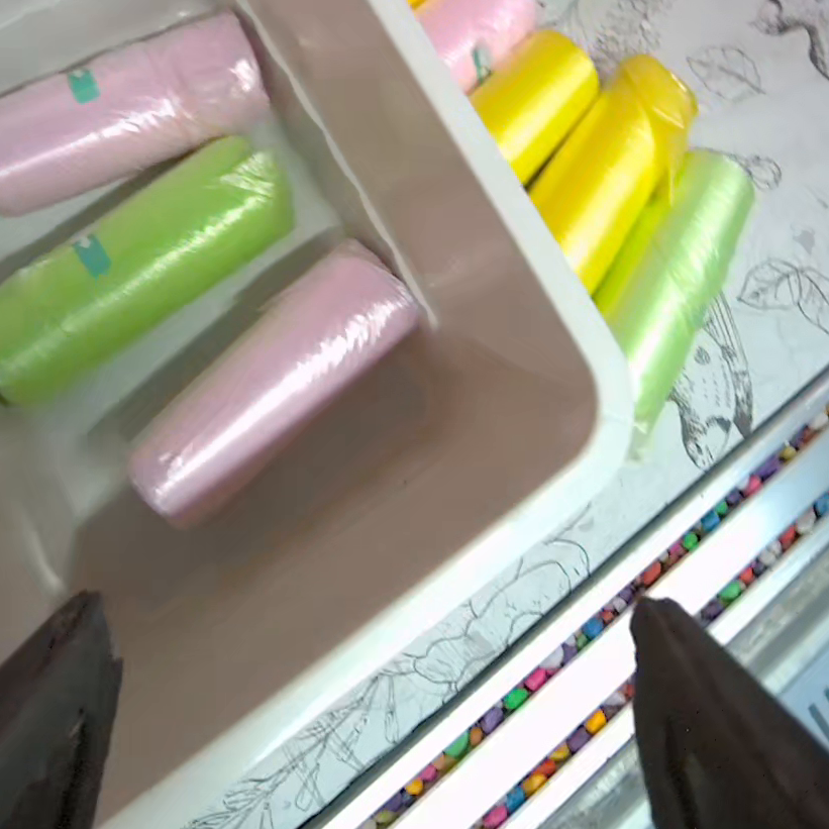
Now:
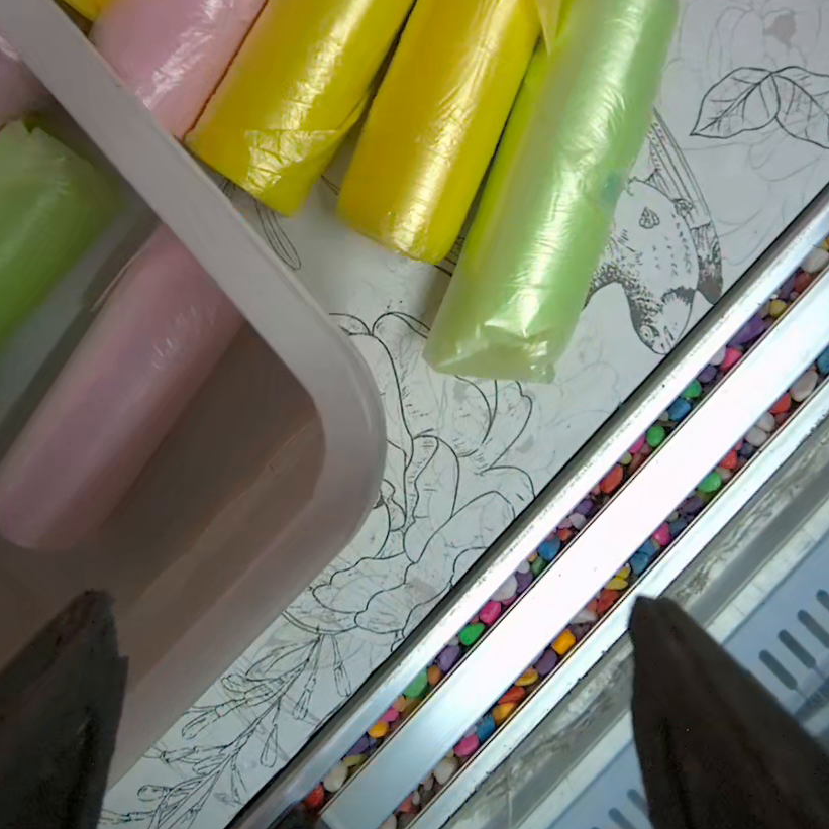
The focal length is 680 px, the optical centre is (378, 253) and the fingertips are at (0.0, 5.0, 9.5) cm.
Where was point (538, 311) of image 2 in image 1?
[642, 395]
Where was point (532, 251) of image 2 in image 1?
[639, 348]
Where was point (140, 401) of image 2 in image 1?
[296, 396]
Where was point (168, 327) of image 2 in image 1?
[333, 338]
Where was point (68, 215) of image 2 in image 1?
[261, 222]
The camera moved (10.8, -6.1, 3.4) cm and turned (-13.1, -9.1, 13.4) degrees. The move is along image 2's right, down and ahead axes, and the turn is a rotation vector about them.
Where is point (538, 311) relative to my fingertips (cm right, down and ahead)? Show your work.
In image 1: (642, 395)
Lens distortion: small
Corrected for the turn = (642, 395) rotated by (13.1, 9.1, -13.4) degrees = (781, 161)
Shift in x = 781 - 538 = 243 px
Pixels from centre = 781 - 378 = 403 px
Depth = (focal length · move right - pixels from centre · move ahead) / shift = (680 · 10.8 - 403 · 3.4) / 243 = (7344 - 1370.2) / 243 = 5973.8 / 243 = 24.6 cm
Right of the camera = (x - centre x) · depth / focal length = (538 - 378) · 24.6 / 680 = 5.8 cm
Down from the camera = (y - centre y) · depth / focal length = (311 - 253) · 24.6 / 680 = 2.1 cm
Offset = (right, down, depth) - fingertips = (5.8, 2.1, 24.6) - (0.0, 5.0, 9.5) = (5.8, -2.9, 15.1) cm
Is that point where the fingertips would close? no
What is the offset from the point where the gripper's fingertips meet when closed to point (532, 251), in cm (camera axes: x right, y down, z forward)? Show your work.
In image 1: (639, 348)
Lens distortion: small
Corrected for the turn = (639, 348) rotated by (13.1, 9.1, -13.4) degrees = (771, 112)
Shift in x = 771 - 532 = 239 px
Pixels from centre = 771 - 378 = 393 px
Depth = (focal length · move right - pixels from centre · move ahead) / shift = (680 · 10.8 - 393 · 3.4) / 239 = (7344 - 1336.2) / 239 = 6007.8 / 239 = 25.1 cm
Right of the camera = (x - centre x) · depth / focal length = (532 - 378) · 25.1 / 680 = 5.7 cm
Down from the camera = (y - centre y) · depth / focal length = (251 - 253) · 25.1 / 680 = -0.1 cm
Offset = (right, down, depth) - fingertips = (5.7, -0.1, 25.1) - (0.0, 5.0, 9.5) = (5.7, -5.1, 15.6) cm
Is that point where the fingertips would close? no
